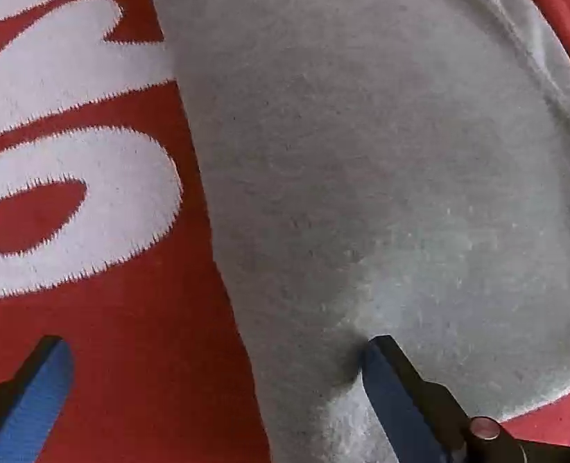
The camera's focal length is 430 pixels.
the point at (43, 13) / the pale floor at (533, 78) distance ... Not in this picture.
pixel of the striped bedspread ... No striped bedspread in this image.
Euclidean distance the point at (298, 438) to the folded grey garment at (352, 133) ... 10.1 cm.
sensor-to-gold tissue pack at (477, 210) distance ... Not visible.
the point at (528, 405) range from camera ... 14.9 cm.
